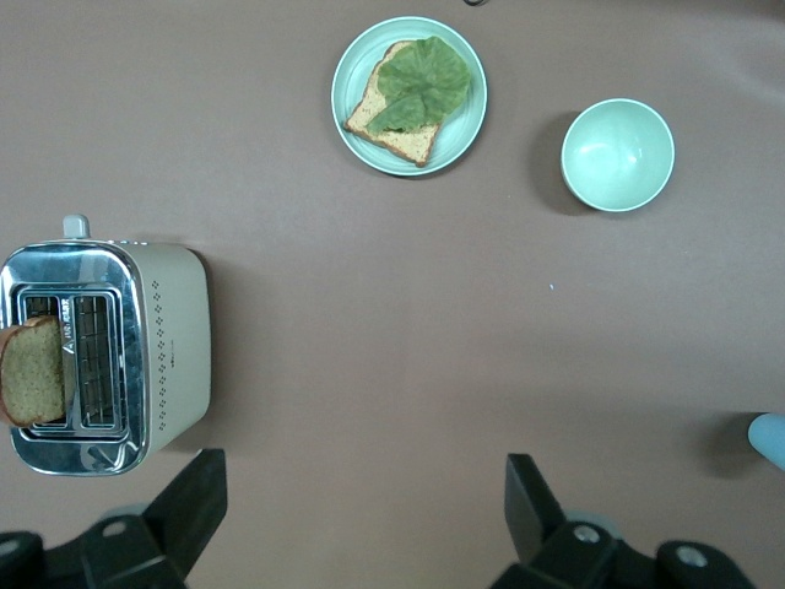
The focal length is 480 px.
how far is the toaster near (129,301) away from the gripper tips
about 41.8 cm
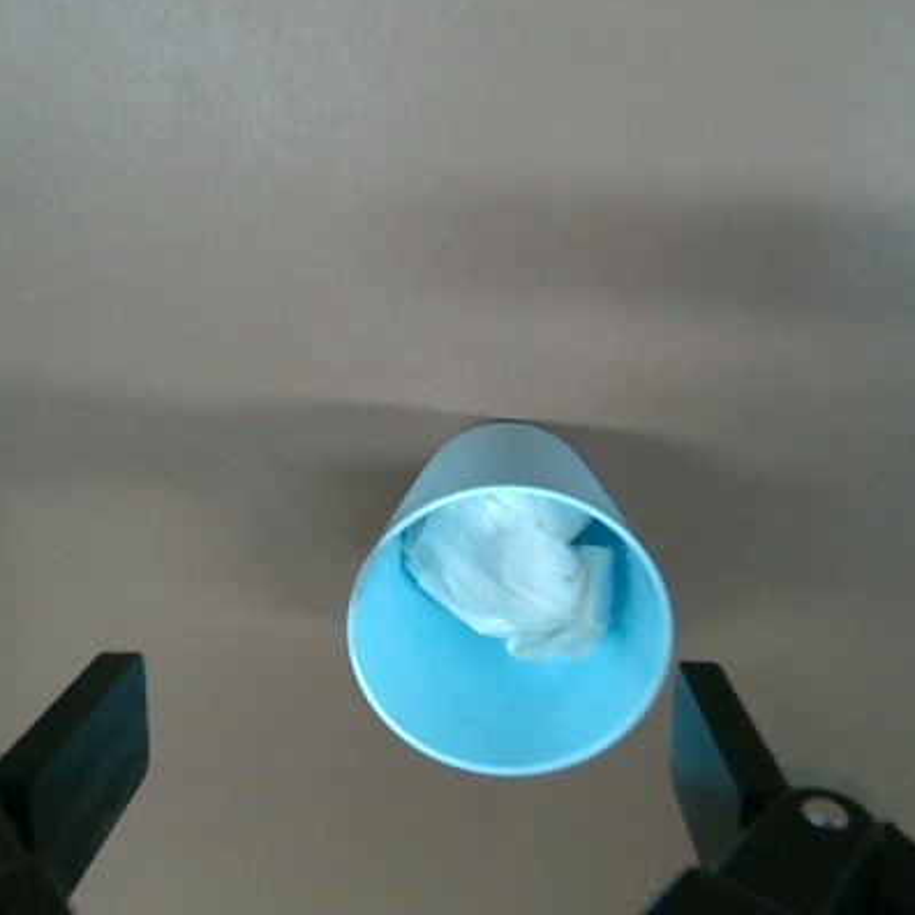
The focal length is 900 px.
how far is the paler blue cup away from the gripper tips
about 8.5 cm
